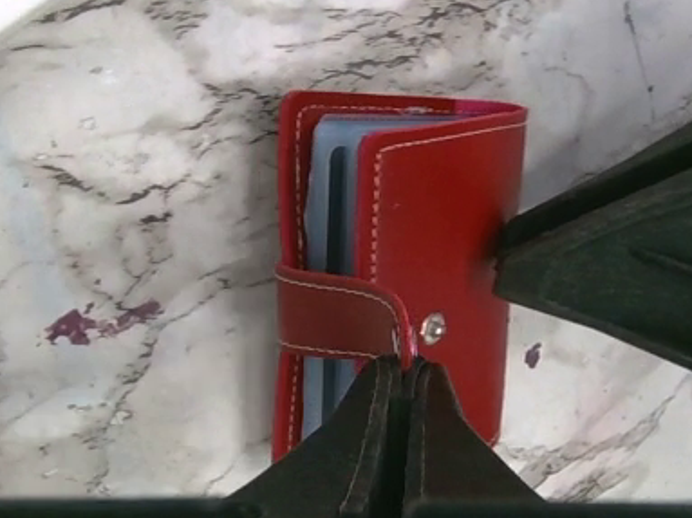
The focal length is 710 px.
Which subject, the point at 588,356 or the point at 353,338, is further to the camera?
the point at 588,356

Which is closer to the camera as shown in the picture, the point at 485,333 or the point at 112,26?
the point at 112,26

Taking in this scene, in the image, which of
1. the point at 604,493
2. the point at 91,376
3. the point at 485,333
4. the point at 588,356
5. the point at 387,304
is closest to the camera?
the point at 387,304

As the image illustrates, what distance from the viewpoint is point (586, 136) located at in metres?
0.234

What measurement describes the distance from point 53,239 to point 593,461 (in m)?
0.222

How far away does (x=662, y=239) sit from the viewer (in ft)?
0.532

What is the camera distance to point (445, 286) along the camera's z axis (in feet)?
0.594

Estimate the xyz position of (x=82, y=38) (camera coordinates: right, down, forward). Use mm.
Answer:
(-55, -46, 158)

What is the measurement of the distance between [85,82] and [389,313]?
0.268ft

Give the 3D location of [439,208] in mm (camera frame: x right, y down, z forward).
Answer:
(23, -12, 173)

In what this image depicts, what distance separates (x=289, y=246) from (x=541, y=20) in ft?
0.359

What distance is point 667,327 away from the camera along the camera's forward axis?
0.557 ft

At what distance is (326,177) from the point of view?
0.163 metres

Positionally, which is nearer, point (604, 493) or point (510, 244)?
point (510, 244)

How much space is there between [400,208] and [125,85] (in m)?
0.066

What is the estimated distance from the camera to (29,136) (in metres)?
0.158

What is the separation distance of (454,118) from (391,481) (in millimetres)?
122

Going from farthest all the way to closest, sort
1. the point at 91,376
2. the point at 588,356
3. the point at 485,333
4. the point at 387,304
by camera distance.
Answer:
the point at 588,356
the point at 485,333
the point at 91,376
the point at 387,304

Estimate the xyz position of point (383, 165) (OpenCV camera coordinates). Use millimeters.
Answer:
(9, -20, 156)

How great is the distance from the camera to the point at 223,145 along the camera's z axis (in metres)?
0.178

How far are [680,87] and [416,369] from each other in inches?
7.13

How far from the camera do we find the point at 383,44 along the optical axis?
19.1cm

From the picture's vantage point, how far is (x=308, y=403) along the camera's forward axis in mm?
183
